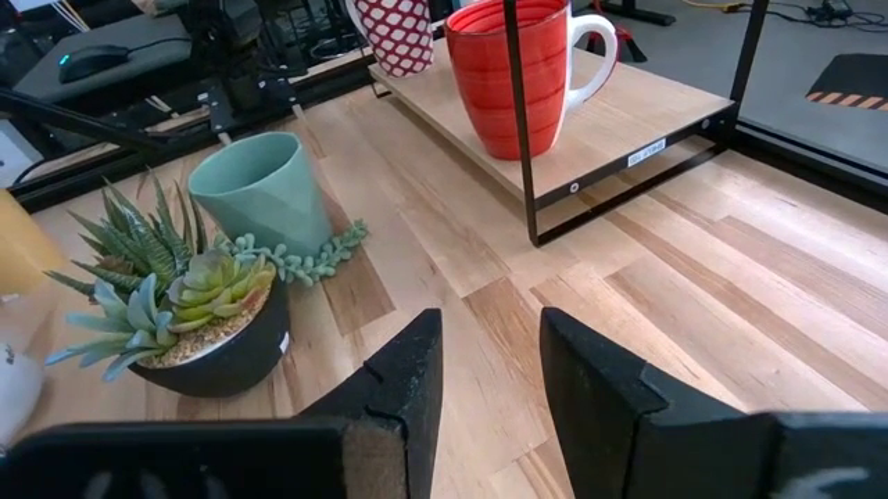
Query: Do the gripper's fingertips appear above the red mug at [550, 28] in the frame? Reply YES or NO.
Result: NO.
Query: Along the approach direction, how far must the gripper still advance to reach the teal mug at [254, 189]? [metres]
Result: 0.211 metres.
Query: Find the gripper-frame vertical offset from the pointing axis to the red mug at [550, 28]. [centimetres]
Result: Up: 8.8 centimetres.
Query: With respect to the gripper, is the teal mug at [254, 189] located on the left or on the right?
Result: Left.
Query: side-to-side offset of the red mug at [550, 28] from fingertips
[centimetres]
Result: Right: 5.1 centimetres.
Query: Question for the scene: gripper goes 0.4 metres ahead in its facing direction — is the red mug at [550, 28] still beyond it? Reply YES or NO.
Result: NO.
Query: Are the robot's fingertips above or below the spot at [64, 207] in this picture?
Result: Below.
